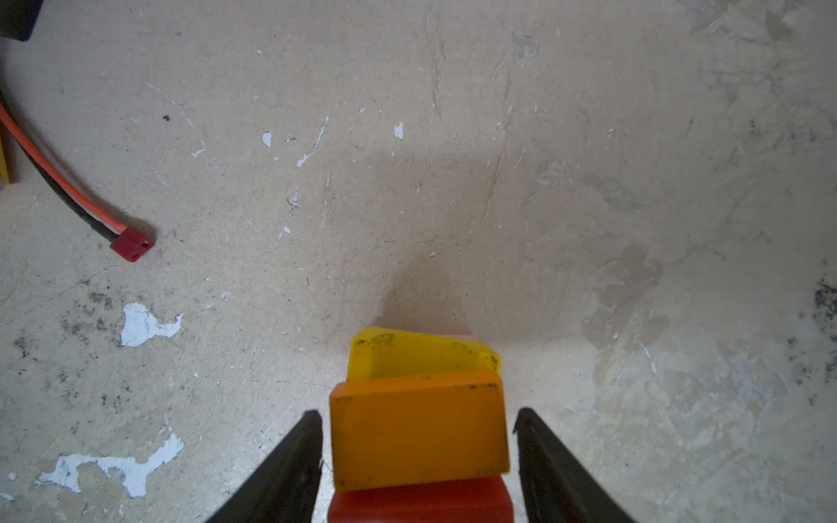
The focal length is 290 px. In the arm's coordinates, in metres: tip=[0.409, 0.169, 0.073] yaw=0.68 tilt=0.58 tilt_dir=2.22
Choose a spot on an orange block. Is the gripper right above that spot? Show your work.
Orange block: pixel (416, 435)
Going straight down, the gripper lands at: (414, 426)
Gap right in the image: about 0.000 m
Gap up in the image: about -0.003 m
Image right, in the arm's axes = (cos(yaw), sin(yaw)) = (cos(0.68), sin(0.68)) = (0.778, 0.629)
Image up, in the arm's axes = (-sin(yaw), cos(yaw)) = (-0.629, 0.778)
Move = gap right * image right + gap up * image up = 0.000 * (0.778, 0.629) + (-0.003) * (-0.629, 0.778) = (0.002, -0.002) m
Target = tip + move = (0.409, 0.169) + (0.002, -0.002) = (0.411, 0.167) m
Length of the move = sqrt(0.002^2 + (-0.002)^2) = 0.003 m
Lined up (within 0.02 m)? 0.003 < 0.02, so yes
